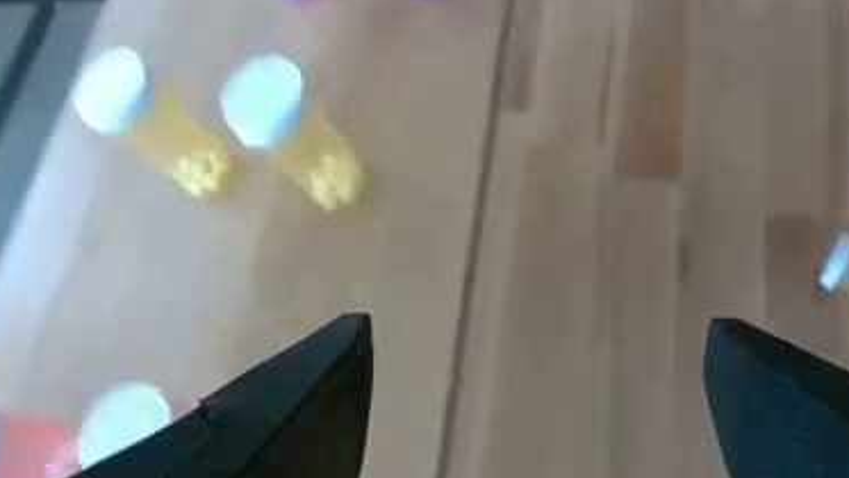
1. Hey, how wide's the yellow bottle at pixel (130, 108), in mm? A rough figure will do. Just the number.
23
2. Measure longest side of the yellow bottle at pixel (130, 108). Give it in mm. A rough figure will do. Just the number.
64
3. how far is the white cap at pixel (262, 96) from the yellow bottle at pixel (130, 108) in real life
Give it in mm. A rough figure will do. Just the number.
49
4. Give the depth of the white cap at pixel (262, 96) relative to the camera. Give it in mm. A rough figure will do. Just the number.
221
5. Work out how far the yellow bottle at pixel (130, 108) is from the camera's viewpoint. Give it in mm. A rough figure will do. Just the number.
235
